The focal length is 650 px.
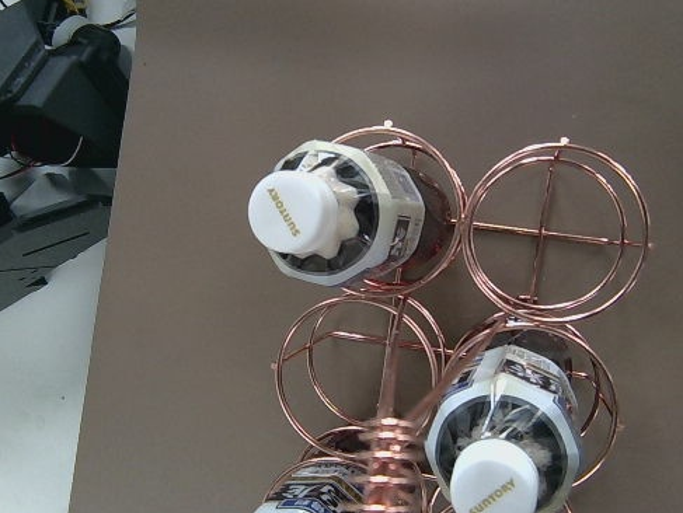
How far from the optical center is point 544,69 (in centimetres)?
41.5

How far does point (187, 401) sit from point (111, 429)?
7.0cm

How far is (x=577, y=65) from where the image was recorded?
1.347ft

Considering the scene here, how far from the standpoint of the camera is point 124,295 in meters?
0.496

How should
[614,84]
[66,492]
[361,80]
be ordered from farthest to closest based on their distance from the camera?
[66,492]
[361,80]
[614,84]

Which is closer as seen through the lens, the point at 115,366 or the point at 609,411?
the point at 609,411

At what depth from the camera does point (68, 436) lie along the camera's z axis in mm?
636

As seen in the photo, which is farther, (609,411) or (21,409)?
(21,409)

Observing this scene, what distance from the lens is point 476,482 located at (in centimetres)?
25.8

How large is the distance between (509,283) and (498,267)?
1.3 cm

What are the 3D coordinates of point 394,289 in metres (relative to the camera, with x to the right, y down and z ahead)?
(0.033, 0.020, 0.400)

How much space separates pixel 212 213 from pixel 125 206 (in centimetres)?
7.1

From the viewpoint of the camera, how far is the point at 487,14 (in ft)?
1.387

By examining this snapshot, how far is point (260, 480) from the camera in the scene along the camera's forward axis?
1.558 feet

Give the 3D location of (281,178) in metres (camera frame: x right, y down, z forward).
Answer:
(-0.025, -0.032, 0.273)

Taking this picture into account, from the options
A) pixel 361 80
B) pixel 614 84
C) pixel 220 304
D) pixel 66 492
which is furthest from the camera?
pixel 66 492

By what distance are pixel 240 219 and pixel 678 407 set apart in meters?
0.315

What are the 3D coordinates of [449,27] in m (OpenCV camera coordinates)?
(0.070, -0.150, 0.429)

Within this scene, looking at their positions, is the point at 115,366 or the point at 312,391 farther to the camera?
the point at 115,366

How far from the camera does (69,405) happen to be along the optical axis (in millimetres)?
635

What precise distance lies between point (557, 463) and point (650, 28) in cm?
27.8

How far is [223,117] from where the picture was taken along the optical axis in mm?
470

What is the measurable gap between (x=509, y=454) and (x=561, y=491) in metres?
0.042
